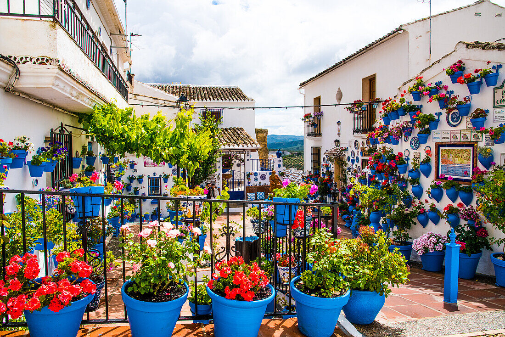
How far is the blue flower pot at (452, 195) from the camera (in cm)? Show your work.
Edge pixels: (446, 189), (455, 201)
Actual size: about 29.2 cm
Size in pixels = sqrt((455 - 446)^2 + (201 - 189)^2) = 15 px
Focal length: about 330 px
Depth = focal length * actual size / size in pixels = 330 * 29.2 / 15 = 642.4 cm
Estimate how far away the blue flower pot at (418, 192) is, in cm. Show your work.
Edge pixels: (419, 184), (419, 199)
Actual size: about 34.3 cm
Size in pixels = 199 - 184 = 15 px
Depth = focal length * actual size / size in pixels = 330 * 34.3 / 15 = 754.6 cm
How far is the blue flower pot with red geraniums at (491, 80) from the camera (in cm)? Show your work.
Edge pixels: (483, 78), (498, 78)
Actual size: about 24.3 cm
Size in pixels = 498 - 483 = 15 px
Depth = focal length * actual size / size in pixels = 330 * 24.3 / 15 = 534.6 cm
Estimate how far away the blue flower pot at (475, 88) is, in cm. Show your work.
Edge pixels: (466, 83), (482, 83)
Actual size: about 27.4 cm
Size in pixels = 482 - 466 = 16 px
Depth = focal length * actual size / size in pixels = 330 * 27.4 / 16 = 565.1 cm
